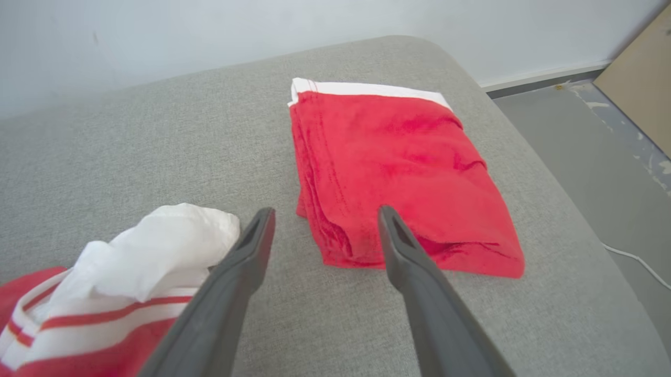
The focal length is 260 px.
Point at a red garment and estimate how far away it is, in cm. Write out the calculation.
Position in the image: (388, 153)
Edge pixels: (298, 171), (493, 183)
Size in pixels = sqrt((493 - 298)^2 + (183 - 171)^2) = 195 px
Physical size: about 16.0 cm
Depth = focal length * physical size / size in pixels = 260 * 16.0 / 195 = 21.3 cm
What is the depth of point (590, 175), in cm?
67.2
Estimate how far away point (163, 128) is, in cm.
25.1
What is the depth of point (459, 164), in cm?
22.4
